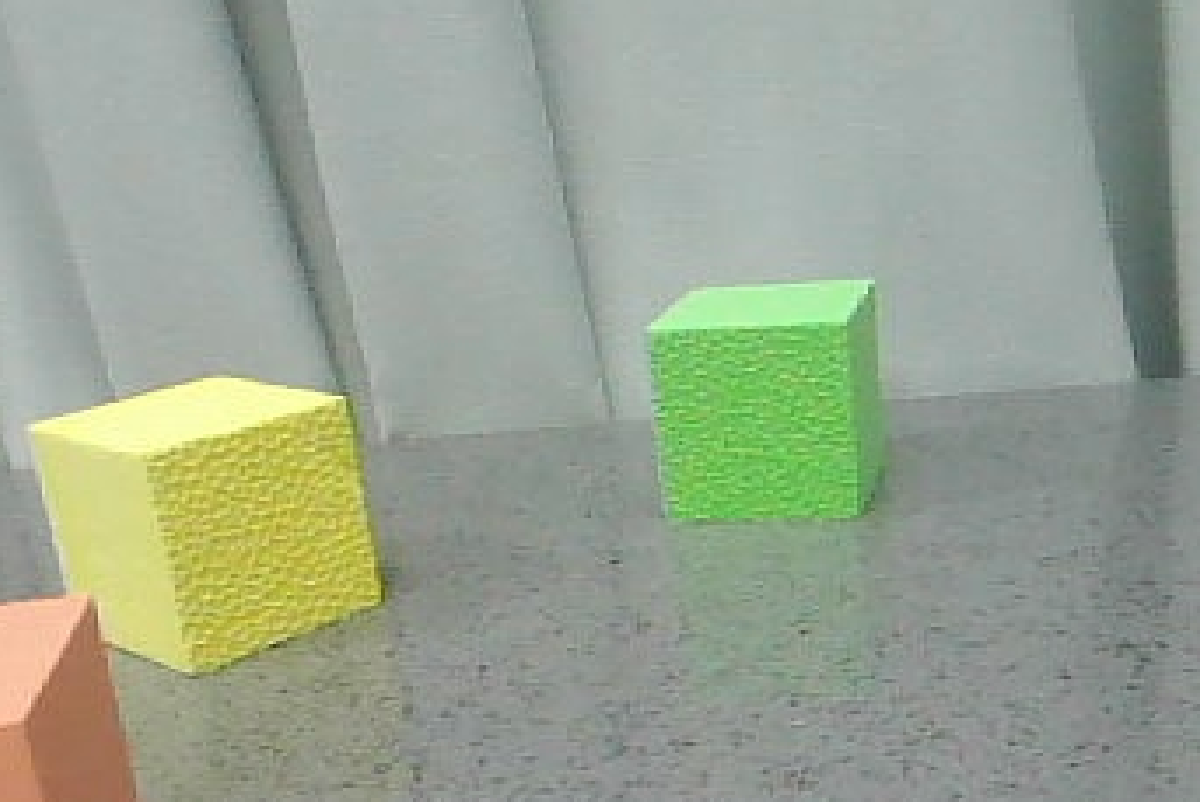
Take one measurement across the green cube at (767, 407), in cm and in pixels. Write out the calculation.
True size ~ 7.3 cm
Opposite edges: (759, 285), (775, 515)
Size in the image = sqrt((775 - 759)**2 + (515 - 285)**2) = 231 px
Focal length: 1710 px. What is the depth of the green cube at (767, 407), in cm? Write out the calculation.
Depth = focal length * true size / size in the image = 1710 * 7.3 / 231 = 54.0 cm
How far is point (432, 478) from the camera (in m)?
0.60
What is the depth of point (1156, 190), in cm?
62.9
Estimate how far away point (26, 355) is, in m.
0.65
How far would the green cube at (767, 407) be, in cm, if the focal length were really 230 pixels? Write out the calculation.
Depth = focal length * true size / size in the image = 230 * 7.3 / 231 = 7.3 cm
